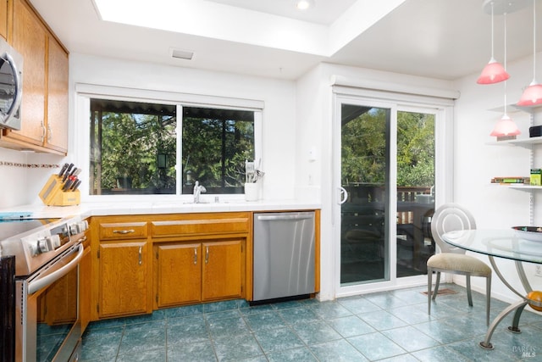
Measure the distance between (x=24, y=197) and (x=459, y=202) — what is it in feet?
14.0

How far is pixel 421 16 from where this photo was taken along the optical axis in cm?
212

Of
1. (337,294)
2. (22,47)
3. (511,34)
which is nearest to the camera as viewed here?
(22,47)

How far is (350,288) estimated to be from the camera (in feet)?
10.1

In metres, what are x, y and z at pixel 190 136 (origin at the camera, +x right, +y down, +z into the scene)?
(-0.84, -0.46, 3.25)

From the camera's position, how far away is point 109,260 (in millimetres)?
2354

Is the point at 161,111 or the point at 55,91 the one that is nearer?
the point at 55,91

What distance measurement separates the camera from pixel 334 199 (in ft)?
9.93

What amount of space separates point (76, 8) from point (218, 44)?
1004 mm

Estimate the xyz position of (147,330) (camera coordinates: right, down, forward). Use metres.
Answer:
(-0.93, 1.12, 2.32)

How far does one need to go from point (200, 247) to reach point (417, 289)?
231cm

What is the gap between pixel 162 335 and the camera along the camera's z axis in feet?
7.38

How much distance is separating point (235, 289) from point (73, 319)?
1310mm

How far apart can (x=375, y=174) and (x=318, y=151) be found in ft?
2.36

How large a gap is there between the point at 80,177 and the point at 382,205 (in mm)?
3000

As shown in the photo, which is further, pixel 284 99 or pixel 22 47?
pixel 284 99

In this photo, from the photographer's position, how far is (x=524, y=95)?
1830mm

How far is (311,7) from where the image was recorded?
8.14 ft

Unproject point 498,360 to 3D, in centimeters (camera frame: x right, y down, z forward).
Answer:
(142, 112, 193)

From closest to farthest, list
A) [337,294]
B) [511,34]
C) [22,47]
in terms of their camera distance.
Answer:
[22,47], [511,34], [337,294]

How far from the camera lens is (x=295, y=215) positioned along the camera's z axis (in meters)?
2.84

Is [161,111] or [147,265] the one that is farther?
[161,111]

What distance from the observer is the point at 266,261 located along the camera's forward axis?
9.06 ft
